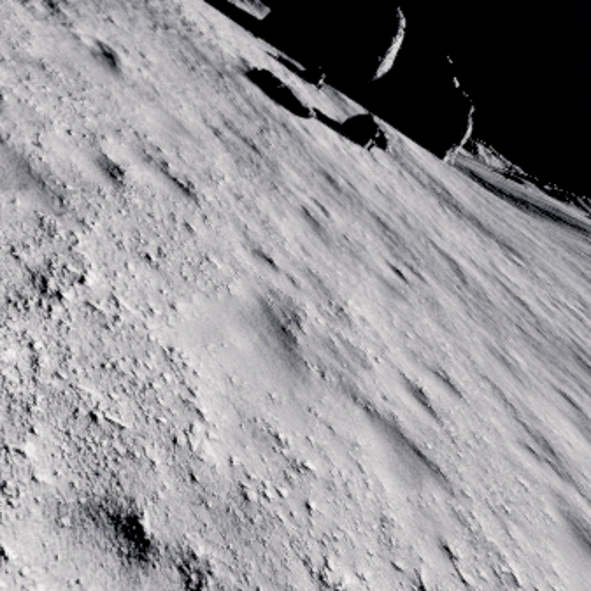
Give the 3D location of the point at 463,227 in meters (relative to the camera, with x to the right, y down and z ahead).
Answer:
(7.36, -2.99, 23.61)

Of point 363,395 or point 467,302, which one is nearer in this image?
point 363,395

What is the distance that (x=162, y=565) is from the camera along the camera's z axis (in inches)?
123

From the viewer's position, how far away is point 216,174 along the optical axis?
809cm

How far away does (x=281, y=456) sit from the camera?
428 centimetres

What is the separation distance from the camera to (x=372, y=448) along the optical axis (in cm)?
511

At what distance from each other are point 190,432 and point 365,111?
33.9m

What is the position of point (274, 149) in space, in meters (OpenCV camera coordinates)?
(-0.43, -3.14, 11.80)

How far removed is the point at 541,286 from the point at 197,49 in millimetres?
16687

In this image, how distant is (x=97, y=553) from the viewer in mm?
2961

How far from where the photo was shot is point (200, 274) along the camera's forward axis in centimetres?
557

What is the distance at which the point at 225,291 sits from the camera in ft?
18.4

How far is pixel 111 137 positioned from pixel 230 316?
2922mm

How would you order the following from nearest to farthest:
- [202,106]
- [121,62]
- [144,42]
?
[121,62], [202,106], [144,42]

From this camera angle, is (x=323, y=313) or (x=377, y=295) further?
(x=377, y=295)

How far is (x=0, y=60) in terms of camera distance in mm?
6367

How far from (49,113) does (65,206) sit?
1.81 meters

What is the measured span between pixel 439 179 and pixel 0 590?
107 feet

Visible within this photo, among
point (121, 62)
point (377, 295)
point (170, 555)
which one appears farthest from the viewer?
point (121, 62)

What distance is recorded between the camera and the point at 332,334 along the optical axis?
6418 mm

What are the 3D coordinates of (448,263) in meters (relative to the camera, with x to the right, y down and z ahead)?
(3.97, -0.84, 14.25)

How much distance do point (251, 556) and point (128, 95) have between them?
6868mm

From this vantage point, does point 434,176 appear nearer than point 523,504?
No
